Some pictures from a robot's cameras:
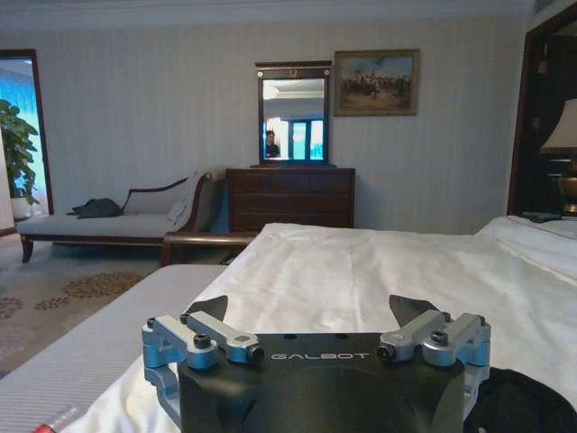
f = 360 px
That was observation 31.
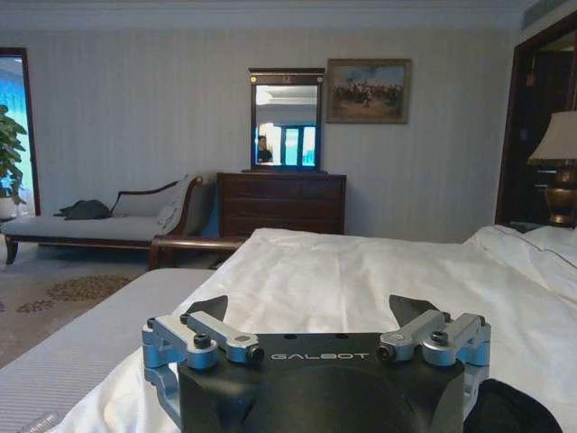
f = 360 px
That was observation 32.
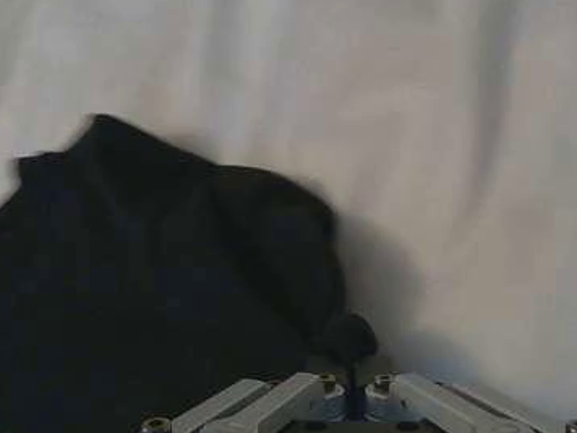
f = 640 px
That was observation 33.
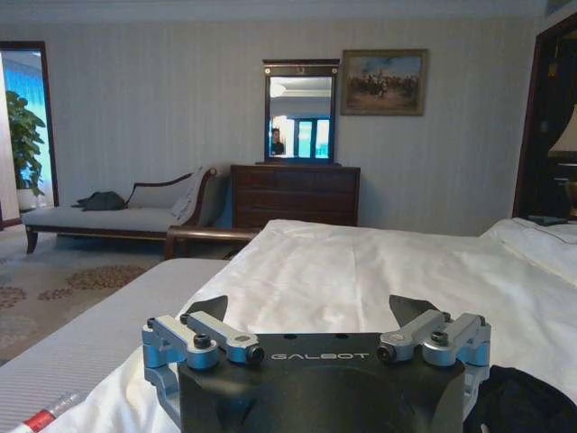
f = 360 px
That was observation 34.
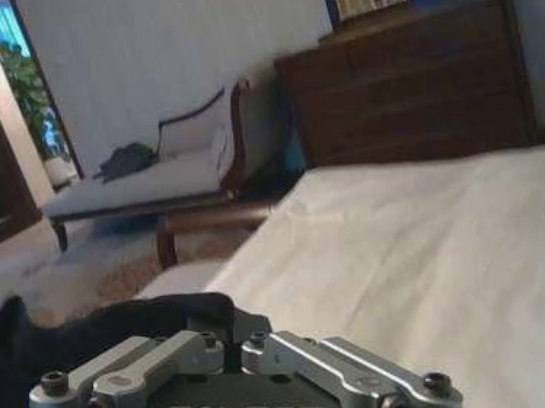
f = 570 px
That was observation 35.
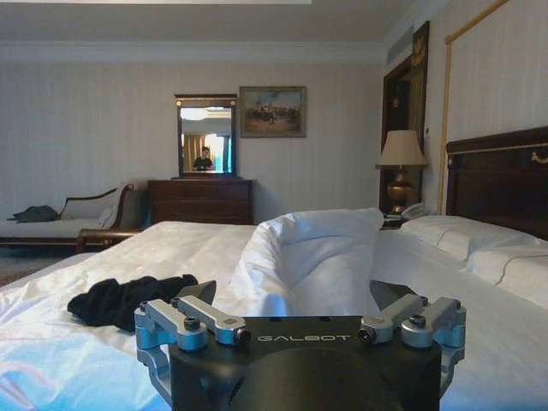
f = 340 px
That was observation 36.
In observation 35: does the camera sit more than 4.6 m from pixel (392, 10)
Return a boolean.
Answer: False
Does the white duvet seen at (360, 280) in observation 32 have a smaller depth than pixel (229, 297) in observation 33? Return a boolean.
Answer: False
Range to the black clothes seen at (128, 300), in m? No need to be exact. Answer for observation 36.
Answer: 0.9 m.
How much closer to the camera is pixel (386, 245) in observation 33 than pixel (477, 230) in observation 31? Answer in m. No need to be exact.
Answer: 3.3 m.
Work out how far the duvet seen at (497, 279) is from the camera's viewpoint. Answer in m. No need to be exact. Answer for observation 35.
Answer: 0.9 m.
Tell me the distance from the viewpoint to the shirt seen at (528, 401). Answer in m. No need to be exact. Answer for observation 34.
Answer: 0.5 m.
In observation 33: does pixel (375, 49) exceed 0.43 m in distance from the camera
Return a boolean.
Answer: False
